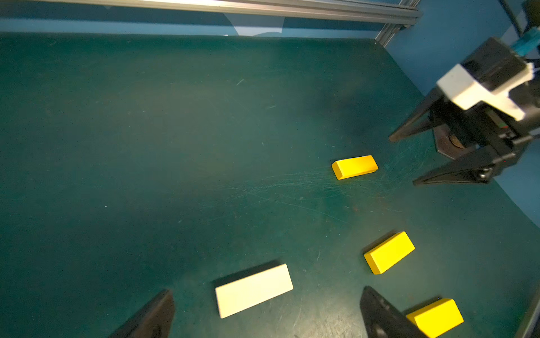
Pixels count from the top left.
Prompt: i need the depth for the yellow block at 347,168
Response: 31.8 centimeters or so.

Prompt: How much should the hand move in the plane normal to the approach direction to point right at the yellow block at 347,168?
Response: Move the gripper 13.5 centimeters to the right and 4.6 centimeters down.

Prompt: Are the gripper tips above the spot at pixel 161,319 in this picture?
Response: Yes.

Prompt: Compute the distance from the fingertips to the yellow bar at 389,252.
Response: 26.4 centimeters, roughly.

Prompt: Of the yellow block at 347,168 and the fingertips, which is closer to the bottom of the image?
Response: The fingertips are closer to the bottom edge than the yellow block at 347,168.

